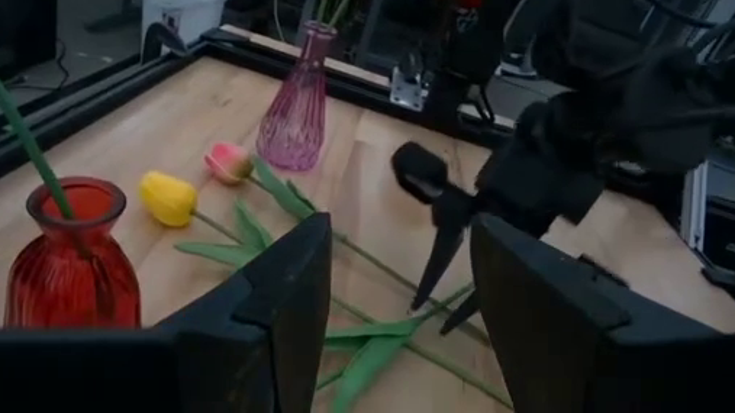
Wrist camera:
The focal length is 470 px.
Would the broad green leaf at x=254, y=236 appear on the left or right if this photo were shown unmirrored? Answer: Left
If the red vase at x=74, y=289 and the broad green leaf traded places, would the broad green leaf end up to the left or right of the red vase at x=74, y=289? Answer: Left
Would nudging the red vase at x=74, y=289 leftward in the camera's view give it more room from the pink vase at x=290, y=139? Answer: Yes
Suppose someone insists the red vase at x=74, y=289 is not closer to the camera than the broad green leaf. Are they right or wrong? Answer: Wrong
